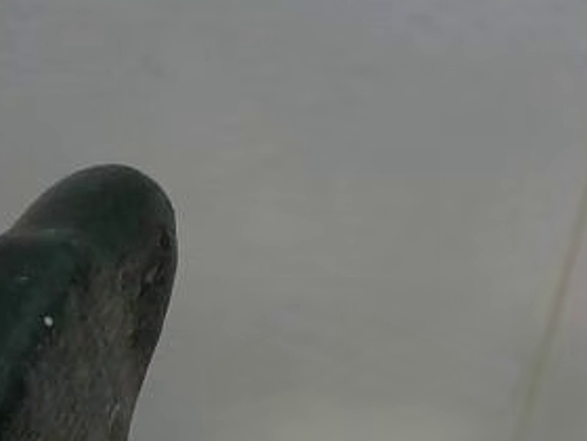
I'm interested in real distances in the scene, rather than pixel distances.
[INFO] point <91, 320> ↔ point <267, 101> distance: 430 mm.
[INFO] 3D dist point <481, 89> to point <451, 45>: 36 mm.
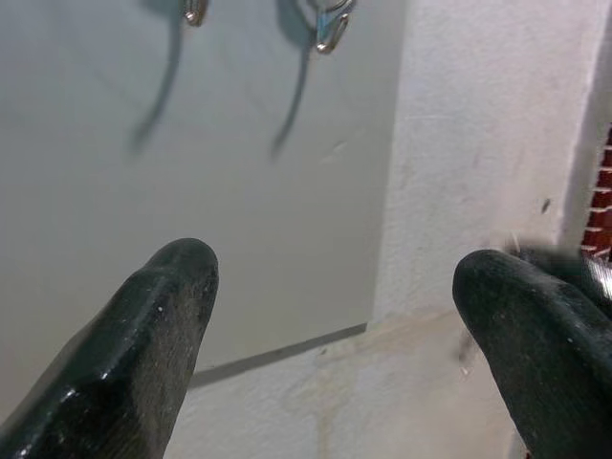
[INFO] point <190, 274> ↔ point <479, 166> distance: 277 mm.
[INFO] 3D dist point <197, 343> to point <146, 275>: 24 mm.
